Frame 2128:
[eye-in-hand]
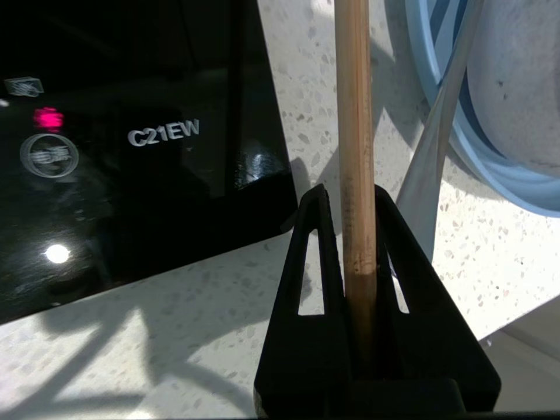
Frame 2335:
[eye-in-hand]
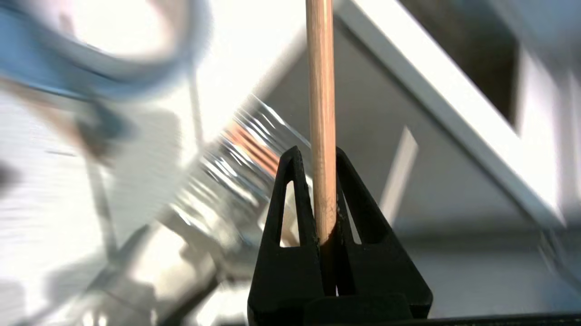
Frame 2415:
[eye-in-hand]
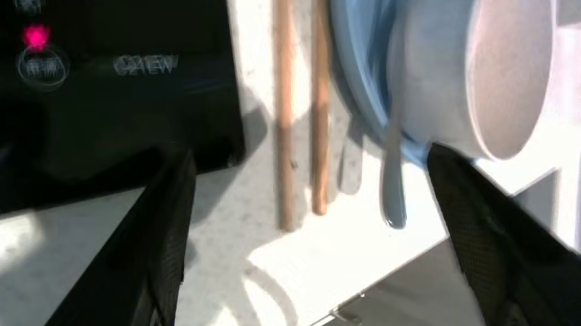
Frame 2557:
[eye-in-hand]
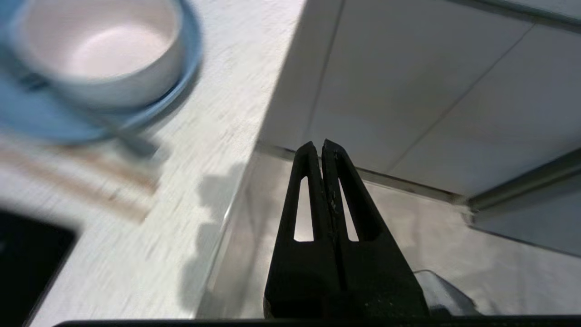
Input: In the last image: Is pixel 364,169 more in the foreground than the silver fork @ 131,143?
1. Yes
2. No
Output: 2. No
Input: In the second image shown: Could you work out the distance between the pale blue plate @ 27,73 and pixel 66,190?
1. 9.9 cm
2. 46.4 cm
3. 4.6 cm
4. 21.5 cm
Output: 1. 9.9 cm
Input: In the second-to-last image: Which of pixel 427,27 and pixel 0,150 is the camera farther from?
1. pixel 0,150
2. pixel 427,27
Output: 2. pixel 427,27
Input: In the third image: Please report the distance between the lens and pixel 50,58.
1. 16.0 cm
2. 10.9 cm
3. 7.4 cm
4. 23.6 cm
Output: 2. 10.9 cm
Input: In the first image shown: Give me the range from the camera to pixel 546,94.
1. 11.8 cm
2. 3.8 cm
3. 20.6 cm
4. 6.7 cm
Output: 1. 11.8 cm
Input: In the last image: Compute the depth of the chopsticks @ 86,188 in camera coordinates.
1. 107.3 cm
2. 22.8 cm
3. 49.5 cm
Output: 2. 22.8 cm
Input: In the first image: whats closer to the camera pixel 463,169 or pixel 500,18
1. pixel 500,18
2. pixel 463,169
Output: 1. pixel 500,18
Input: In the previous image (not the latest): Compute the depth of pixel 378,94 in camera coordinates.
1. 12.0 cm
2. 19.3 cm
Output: 2. 19.3 cm
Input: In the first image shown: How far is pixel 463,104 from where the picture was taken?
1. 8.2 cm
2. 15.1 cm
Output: 2. 15.1 cm
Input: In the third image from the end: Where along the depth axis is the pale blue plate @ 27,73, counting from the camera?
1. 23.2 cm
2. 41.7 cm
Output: 1. 23.2 cm
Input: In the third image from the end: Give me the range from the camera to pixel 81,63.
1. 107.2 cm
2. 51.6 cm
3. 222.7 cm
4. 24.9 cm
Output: 4. 24.9 cm
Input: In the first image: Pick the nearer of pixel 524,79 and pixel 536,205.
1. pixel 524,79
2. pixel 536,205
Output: 1. pixel 524,79
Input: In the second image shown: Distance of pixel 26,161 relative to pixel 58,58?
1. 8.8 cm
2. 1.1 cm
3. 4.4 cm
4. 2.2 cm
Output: 1. 8.8 cm
